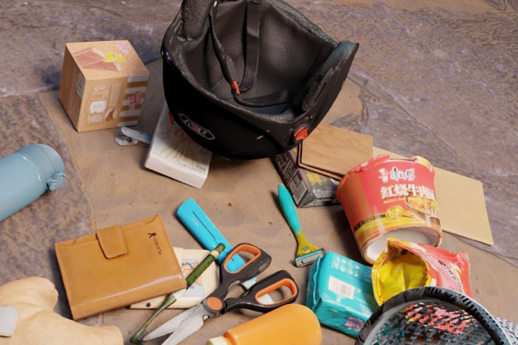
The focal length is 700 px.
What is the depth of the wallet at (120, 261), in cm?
79.5
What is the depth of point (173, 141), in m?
0.982
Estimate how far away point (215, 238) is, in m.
0.875
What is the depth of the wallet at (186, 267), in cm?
83.5
